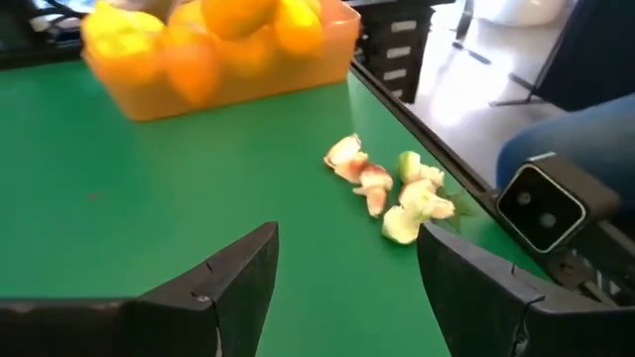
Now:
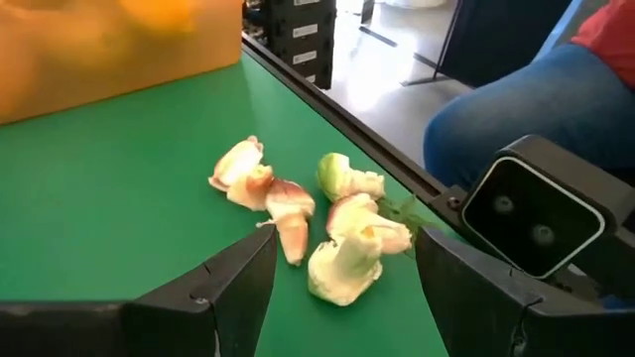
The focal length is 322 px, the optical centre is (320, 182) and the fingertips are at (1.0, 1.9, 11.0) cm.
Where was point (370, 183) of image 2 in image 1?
[433, 175]
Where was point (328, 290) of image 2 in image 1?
[395, 233]
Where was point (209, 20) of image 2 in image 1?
[331, 49]
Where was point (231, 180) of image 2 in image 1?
[338, 162]
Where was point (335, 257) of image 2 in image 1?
[402, 215]
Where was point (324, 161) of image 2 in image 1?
[403, 155]
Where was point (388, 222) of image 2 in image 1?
[440, 199]
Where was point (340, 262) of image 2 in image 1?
[404, 218]
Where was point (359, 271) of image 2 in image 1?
[416, 223]
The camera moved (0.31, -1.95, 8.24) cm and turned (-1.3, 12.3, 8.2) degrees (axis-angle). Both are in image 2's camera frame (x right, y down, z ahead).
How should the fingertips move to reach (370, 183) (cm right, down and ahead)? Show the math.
In image 1: (433, 175)
Lens distortion: small
Corrected for the turn = (433, 175) rotated by (1.3, -12.3, -8.2) degrees = (358, 158)
Shift in y = 158 - 183 = -25 px
Pixels from centre = 158 - 182 = -24 px
Depth = (focal length * move down - pixels from centre * move ahead) / shift = (322 * (-1.95) - (-24) * 8.24) / (-25) = (-627.9 - (-197.76)) / (-25) = -430.14 / (-25) = 17.2 cm
Right of the camera = (x - centre x) * depth / focal length = (370 - 320) * 17.2 / 322 = 2.7 cm
Down from the camera = (y - centre y) * depth / focal length = (183 - 182) * 17.2 / 322 = 0.1 cm
Offset = (right, down, depth) - fingertips = (2.7, 0.1, 17.2) - (1.0, 1.9, 11.0) = (1.7, -1.8, 6.2) cm
Between the fingers? no
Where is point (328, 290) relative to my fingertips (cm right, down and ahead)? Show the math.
In image 1: (395, 233)
Lens distortion: small
Corrected for the turn = (395, 233) rotated by (1.3, -12.3, -8.2) degrees = (330, 218)
Shift in y = 218 - 290 = -72 px
Pixels from centre = 218 - 182 = 36 px
Depth = (focal length * move down - pixels from centre * move ahead) / shift = (322 * (-1.95) - 36 * 8.24) / (-72) = (-627.9 - 296.64) / (-72) = -924.54 / (-72) = 12.8 cm
Right of the camera = (x - centre x) * depth / focal length = (328 - 320) * 12.8 / 322 = 0.3 cm
Down from the camera = (y - centre y) * depth / focal length = (290 - 182) * 12.8 / 322 = 4.3 cm
Offset = (right, down, depth) - fingertips = (0.3, 4.3, 12.8) - (1.0, 1.9, 11.0) = (-0.7, 2.4, 1.8) cm
Between the fingers? no
